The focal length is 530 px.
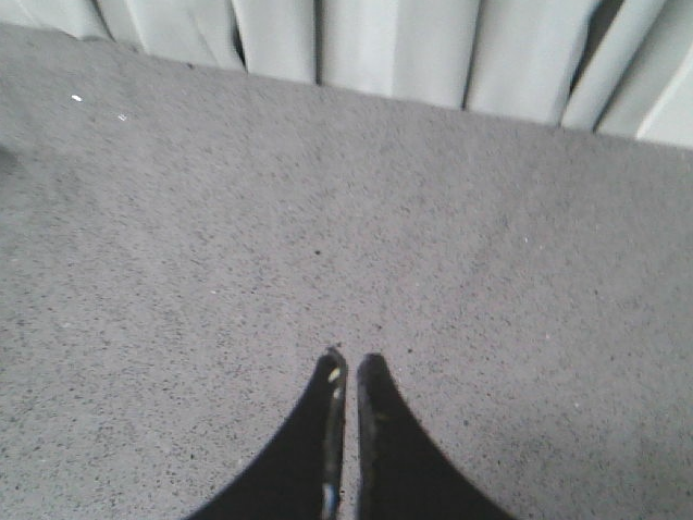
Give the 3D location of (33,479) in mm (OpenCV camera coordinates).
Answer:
(-224, 157, 389)

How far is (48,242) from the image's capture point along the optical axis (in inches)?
19.24

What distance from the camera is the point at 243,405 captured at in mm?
419

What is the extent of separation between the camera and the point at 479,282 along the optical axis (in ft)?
1.578

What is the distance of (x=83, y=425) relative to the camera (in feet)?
1.340

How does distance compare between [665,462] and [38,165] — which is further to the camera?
[38,165]

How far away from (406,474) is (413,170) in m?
0.493

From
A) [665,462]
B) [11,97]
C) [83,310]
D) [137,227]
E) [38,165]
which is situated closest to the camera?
[665,462]

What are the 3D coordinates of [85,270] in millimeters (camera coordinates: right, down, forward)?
(-230, 9, 475)

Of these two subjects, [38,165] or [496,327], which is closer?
[496,327]

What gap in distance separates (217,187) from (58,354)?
0.201 meters

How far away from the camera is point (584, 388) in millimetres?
434

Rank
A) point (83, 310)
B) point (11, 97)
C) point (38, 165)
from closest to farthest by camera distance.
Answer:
point (83, 310)
point (38, 165)
point (11, 97)

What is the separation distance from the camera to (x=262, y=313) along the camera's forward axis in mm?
459

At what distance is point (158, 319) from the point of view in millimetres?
453

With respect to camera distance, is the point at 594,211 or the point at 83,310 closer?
the point at 83,310

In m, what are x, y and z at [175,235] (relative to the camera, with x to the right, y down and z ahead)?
(-0.158, -0.023, 0.496)

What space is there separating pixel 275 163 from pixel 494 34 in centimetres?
24.8

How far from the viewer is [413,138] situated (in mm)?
564

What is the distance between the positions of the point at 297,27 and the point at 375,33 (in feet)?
0.262

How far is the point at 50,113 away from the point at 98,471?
378mm

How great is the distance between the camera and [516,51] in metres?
0.520

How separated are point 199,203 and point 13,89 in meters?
0.265
